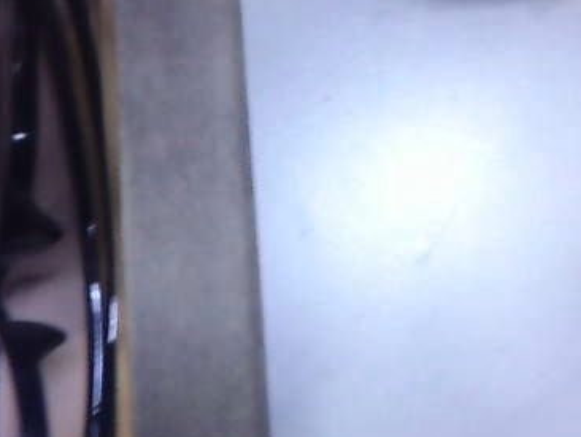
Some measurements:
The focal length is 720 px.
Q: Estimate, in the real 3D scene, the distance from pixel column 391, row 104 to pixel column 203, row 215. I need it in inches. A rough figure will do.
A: Around 4 inches.
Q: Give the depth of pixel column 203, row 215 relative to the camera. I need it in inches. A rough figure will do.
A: Around 3 inches.
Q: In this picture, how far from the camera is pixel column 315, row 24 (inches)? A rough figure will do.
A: Around 7 inches.
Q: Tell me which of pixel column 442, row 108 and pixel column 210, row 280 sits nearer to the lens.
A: Pixel column 210, row 280.
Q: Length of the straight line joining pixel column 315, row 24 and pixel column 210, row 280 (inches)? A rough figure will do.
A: Around 4 inches.
